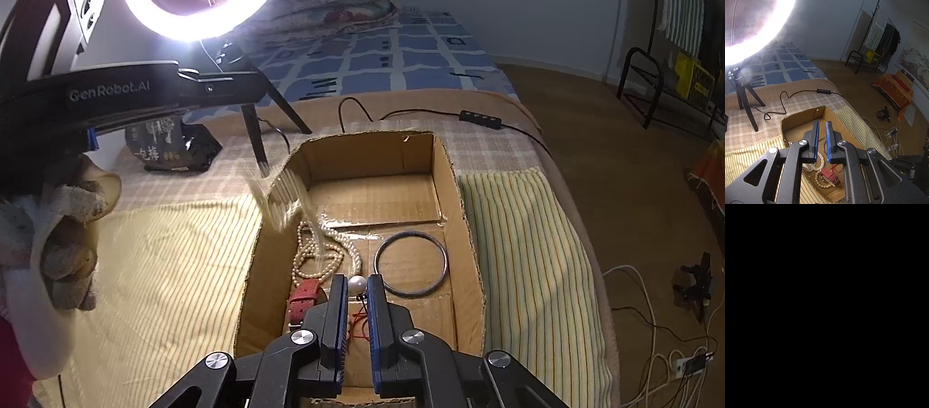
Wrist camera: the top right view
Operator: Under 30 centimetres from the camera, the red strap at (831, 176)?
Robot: Yes
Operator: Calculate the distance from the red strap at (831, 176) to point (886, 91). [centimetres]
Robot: 156.5 centimetres
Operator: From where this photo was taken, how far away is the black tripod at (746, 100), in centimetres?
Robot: 20.1 centimetres
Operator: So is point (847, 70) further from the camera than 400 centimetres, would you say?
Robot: No
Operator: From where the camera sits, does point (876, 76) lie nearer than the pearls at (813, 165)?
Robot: No
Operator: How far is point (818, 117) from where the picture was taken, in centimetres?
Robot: 35.0 centimetres
